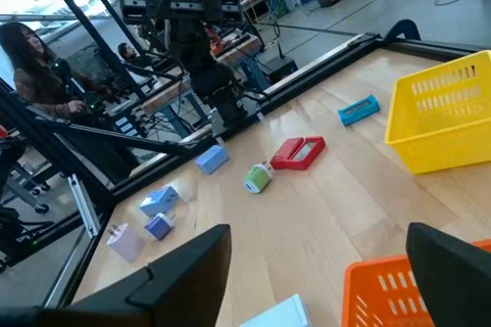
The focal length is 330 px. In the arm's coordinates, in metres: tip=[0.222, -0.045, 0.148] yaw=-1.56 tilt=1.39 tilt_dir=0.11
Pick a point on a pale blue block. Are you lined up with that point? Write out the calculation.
Pale blue block: at (280, 326)
Where the gripper would land, going straight down: below the picture
Offset right in the picture ≈ -0.099 m
Offset up in the picture ≈ 0.086 m
Picture right, in the arm's axes = (cos(yaw), sin(yaw)) = (cos(-1.56), sin(-1.56)) = (0.011, -1.000)
Picture up, in the arm's axes = (-sin(yaw), cos(yaw)) = (1.000, 0.011)
Move = offset right × picture right + offset up × picture up = -0.099 × (0.011, -1.000) + 0.086 × (1.000, 0.011) = (0.085, 0.100) m
Goal = tip + move = (0.222, -0.045) + (0.085, 0.100) = (0.307, 0.055) m
Distance to move = √(0.085² + 0.100²) = 0.131 m
Lined up (within 0.02 m)? 0.131 ≥ 0.02, so no
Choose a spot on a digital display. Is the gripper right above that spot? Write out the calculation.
Digital display: at (305, 149)
Where the gripper would land, going straight down: below the picture
Offset right in the picture ≈ -0.065 m
Offset up in the picture ≈ 0.373 m
Picture right, in the arm's axes = (cos(yaw), sin(yaw)) = (cos(-1.56), sin(-1.56)) = (0.011, -1.000)
Picture up, in the arm's axes = (-sin(yaw), cos(yaw)) = (1.000, 0.011)
Move = offset right × picture right + offset up × picture up = -0.065 × (0.011, -1.000) + 0.373 × (1.000, 0.011) = (0.372, 0.069) m
Goal = tip + move = (0.222, -0.045) + (0.372, 0.069) = (0.594, 0.024) m
Distance to move = √(0.372² + 0.069²) = 0.378 m
Lined up (within 0.02 m)? 0.378 ≥ 0.02, so no
